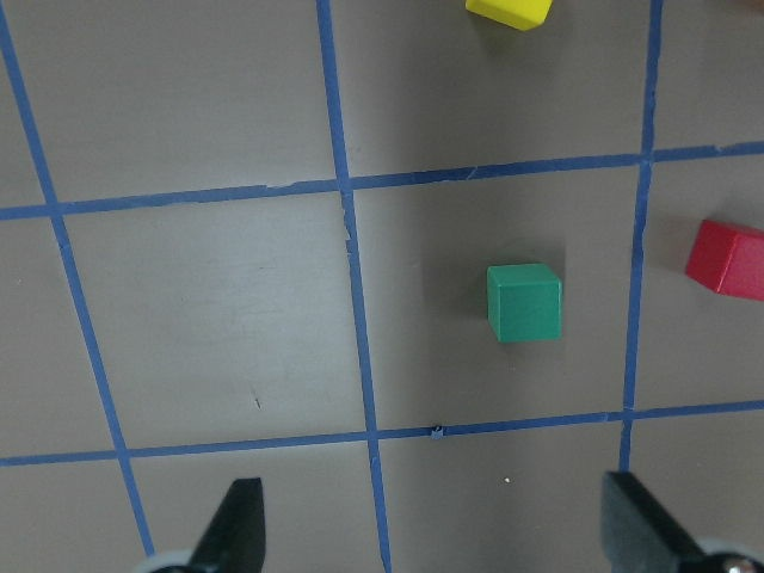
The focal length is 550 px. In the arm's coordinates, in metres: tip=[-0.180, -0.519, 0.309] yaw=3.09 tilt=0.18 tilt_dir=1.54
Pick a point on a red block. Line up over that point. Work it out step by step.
Red block: pixel (725, 263)
Going straight down, the gripper lands at: (400, 248)
Error right in the image ≈ 0.248 m
Error up in the image ≈ -0.007 m
Image right, in the arm's axes = (cos(yaw), sin(yaw)) = (cos(3.09), sin(3.09)) = (-0.999, 0.052)
Image up, in the arm's axes = (-sin(yaw), cos(yaw)) = (-0.052, -0.999)
Move = error right × image right + error up × image up = 0.248 × (-0.999, 0.052) + (-0.007) × (-0.052, -0.999) = (-0.247, 0.020) m
New position = tip + move = (-0.180, -0.519) + (-0.247, 0.020) = (-0.427, -0.499) m
Distance to move = √((-0.247)² + 0.020²) = 0.248 m
Already lined up (within 0.02 m)? 0.248 ≥ 0.02, so no
